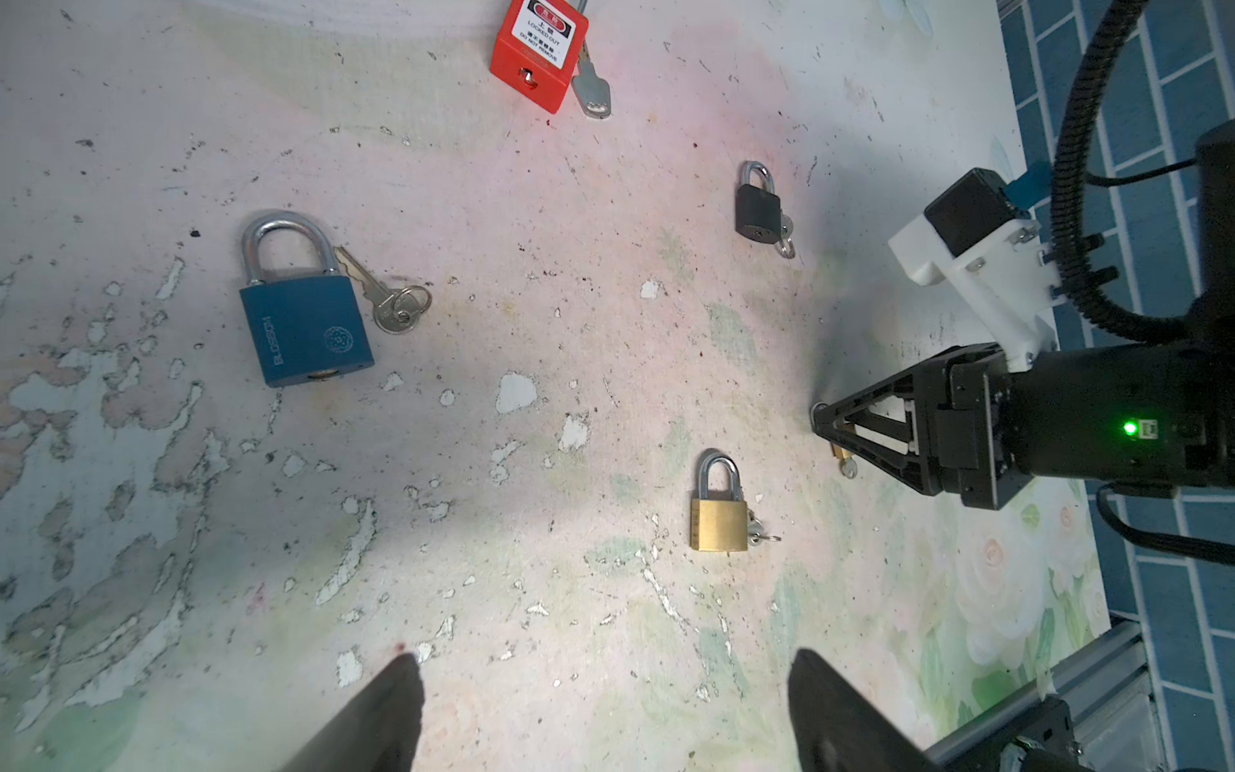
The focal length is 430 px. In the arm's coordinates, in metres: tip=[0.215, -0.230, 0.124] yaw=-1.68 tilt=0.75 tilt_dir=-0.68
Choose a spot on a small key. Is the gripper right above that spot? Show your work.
Small key: pixel (396, 307)
Going straight down, the gripper lands at: (479, 578)
Offset right in the image ~ -0.041 m
Offset up in the image ~ 0.113 m
Image right, in the arm's axes = (cos(yaw), sin(yaw)) = (cos(-1.68), sin(-1.68)) = (-0.109, -0.994)
Image up, in the arm's axes = (-sin(yaw), cos(yaw)) = (0.994, -0.109)
Move = offset right * image right + offset up * image up = -0.041 * (-0.109, -0.994) + 0.113 * (0.994, -0.109) = (0.117, 0.028) m
Target = tip + move = (0.215, -0.230) + (0.117, 0.028) = (0.332, -0.202) m
Distance to move = sqrt(0.117**2 + 0.028**2) = 0.120 m
Lined up (within 0.02 m)? 0.120 >= 0.02, so no
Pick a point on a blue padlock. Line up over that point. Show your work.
Blue padlock: pixel (306, 325)
Going straight down, the gripper lands at: (479, 578)
Offset right in the image ~ -0.072 m
Offset up in the image ~ 0.096 m
Image right, in the arm's axes = (cos(yaw), sin(yaw)) = (cos(-1.68), sin(-1.68)) = (-0.109, -0.994)
Image up, in the arm's axes = (-sin(yaw), cos(yaw)) = (0.994, -0.109)
Move = offset right * image right + offset up * image up = -0.072 * (-0.109, -0.994) + 0.096 * (0.994, -0.109) = (0.103, 0.061) m
Target = tip + move = (0.215, -0.230) + (0.103, 0.061) = (0.318, -0.169) m
Distance to move = sqrt(0.103**2 + 0.061**2) = 0.120 m
Lined up before moving (within 0.02 m)? 0.120 >= 0.02, so no
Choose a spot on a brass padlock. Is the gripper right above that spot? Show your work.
Brass padlock: pixel (718, 518)
Going straight down, the gripper lands at: (479, 578)
Offset right in the image ~ 0.129 m
Offset up in the image ~ 0.021 m
Image right, in the arm's axes = (cos(yaw), sin(yaw)) = (cos(-1.68), sin(-1.68)) = (-0.109, -0.994)
Image up, in the arm's axes = (-sin(yaw), cos(yaw)) = (0.994, -0.109)
Move = offset right * image right + offset up * image up = 0.129 * (-0.109, -0.994) + 0.021 * (0.994, -0.109) = (0.007, -0.131) m
Target = tip + move = (0.215, -0.230) + (0.007, -0.131) = (0.222, -0.361) m
Distance to move = sqrt(0.007**2 + (-0.131)**2) = 0.131 m
Lined up (within 0.02 m)? 0.131 >= 0.02, so no
